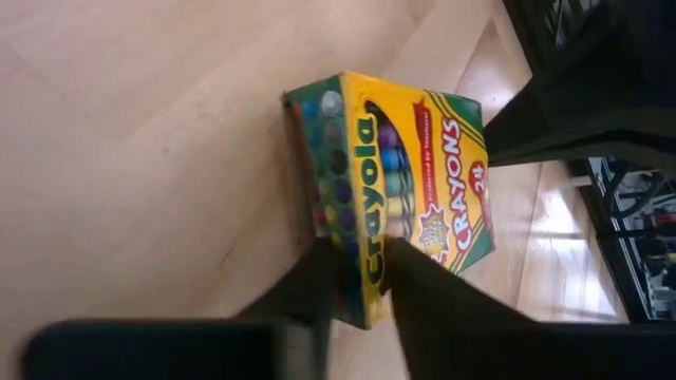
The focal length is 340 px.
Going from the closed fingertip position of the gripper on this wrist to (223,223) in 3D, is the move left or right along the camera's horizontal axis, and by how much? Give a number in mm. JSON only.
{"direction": "left", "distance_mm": 44}

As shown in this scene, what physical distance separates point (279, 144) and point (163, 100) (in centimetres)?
3.9

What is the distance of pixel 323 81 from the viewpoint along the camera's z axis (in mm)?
98

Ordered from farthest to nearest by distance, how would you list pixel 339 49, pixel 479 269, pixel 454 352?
1. pixel 479 269
2. pixel 339 49
3. pixel 454 352

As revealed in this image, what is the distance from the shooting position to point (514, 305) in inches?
9.53

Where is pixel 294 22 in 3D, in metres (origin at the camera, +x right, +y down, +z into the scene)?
(-0.016, -0.065, 0.131)

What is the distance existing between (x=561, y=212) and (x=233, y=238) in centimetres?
36.1

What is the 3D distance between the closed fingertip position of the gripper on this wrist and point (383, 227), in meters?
0.014

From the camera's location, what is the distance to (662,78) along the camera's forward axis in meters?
0.103

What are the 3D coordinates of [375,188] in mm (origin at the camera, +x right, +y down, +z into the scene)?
(11, -1, 97)

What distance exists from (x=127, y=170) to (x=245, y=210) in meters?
0.034

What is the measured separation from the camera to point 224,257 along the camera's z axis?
100 millimetres

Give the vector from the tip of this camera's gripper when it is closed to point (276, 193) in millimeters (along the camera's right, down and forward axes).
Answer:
(-31, -18, 6)

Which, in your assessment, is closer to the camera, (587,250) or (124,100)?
(124,100)

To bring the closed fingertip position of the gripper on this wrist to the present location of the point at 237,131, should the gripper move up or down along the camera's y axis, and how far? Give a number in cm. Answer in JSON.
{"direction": "up", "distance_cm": 3.8}

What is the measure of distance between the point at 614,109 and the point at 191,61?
0.453 ft

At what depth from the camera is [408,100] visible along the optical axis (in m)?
0.110

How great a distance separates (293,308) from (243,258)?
0.047 m

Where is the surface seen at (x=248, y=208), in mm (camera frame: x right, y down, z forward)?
(-28, 5, 108)

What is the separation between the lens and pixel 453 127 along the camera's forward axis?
12.8 centimetres

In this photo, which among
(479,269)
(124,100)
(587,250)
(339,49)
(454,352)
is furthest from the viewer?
(587,250)

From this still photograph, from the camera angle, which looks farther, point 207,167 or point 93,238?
point 207,167

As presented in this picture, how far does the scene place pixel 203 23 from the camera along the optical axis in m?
0.105

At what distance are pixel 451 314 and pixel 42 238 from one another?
0.086 metres

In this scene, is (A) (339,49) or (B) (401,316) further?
(A) (339,49)

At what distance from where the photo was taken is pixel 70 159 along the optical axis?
0.078 metres

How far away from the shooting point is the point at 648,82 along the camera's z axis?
0.354ft
